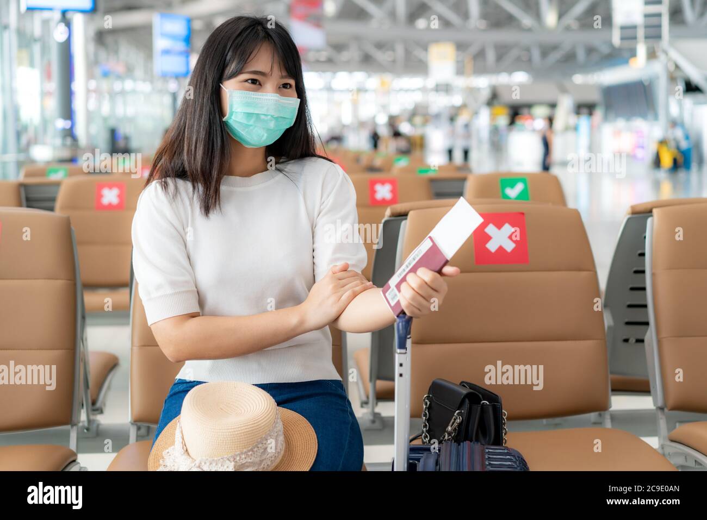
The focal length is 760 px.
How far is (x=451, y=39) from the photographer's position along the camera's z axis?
2978 centimetres

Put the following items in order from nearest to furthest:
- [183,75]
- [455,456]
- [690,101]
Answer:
[455,456] → [183,75] → [690,101]

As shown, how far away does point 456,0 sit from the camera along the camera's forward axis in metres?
38.3

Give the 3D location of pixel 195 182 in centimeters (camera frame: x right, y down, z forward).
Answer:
(-36, -18, 176)

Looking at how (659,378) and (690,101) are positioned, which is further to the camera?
(690,101)

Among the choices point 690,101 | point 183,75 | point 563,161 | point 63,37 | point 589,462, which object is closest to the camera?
point 589,462

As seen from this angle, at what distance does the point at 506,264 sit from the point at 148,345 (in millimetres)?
1005

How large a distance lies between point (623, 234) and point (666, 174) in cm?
1886

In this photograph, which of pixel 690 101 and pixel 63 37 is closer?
pixel 63 37

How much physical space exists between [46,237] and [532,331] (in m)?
1.35

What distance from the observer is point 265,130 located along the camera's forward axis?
1761 millimetres

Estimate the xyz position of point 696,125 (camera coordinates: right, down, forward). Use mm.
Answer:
(10099, -3972, 22453)

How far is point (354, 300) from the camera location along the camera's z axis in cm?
163

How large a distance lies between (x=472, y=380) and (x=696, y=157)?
75.4ft

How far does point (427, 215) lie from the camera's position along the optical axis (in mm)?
2141

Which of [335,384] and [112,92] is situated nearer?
[335,384]

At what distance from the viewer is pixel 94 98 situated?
13.9m

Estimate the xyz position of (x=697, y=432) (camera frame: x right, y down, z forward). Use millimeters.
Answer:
(868, 437, 1925)

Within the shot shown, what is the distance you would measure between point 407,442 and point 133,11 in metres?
23.3

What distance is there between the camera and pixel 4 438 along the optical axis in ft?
7.89

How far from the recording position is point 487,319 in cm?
210

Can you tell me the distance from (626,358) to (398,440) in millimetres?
1678

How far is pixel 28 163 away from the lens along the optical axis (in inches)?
449
